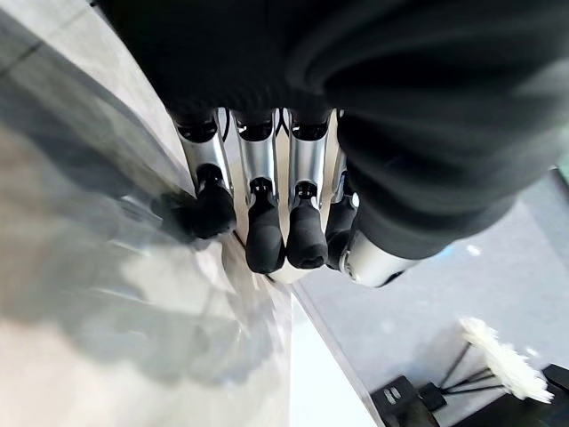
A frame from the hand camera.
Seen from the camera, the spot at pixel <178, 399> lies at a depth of 2.9 in.
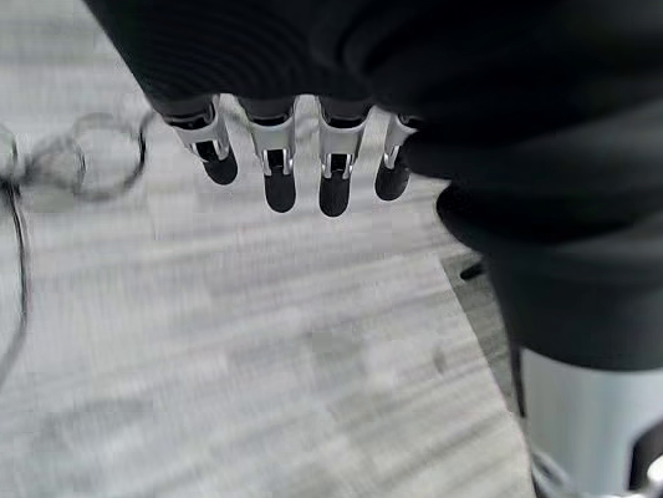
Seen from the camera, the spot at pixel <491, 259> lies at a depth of 2.8 in.
